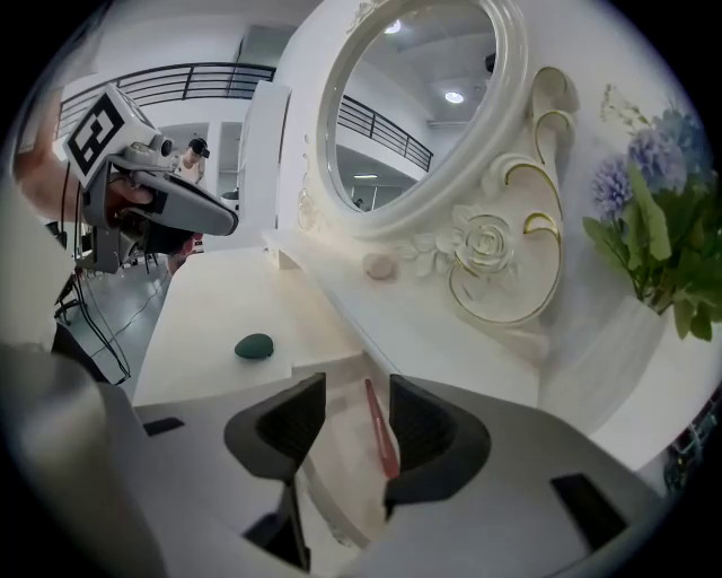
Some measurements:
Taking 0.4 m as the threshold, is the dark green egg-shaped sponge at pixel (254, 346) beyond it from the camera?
No.
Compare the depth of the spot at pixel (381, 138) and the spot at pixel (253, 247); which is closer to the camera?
spot at pixel (253, 247)
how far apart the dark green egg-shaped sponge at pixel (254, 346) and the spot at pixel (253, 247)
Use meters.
0.57
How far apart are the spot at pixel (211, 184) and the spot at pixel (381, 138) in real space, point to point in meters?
4.00
